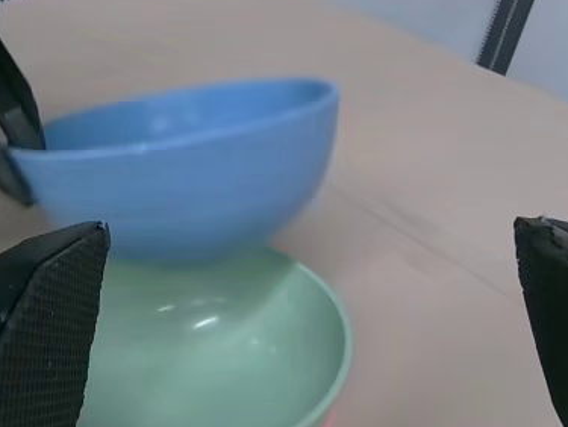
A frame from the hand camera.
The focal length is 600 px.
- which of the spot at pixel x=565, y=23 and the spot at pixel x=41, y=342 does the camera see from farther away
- The spot at pixel x=565, y=23
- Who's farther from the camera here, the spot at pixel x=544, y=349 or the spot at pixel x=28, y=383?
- The spot at pixel x=544, y=349
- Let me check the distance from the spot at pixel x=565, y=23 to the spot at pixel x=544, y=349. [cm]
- 94.1 centimeters
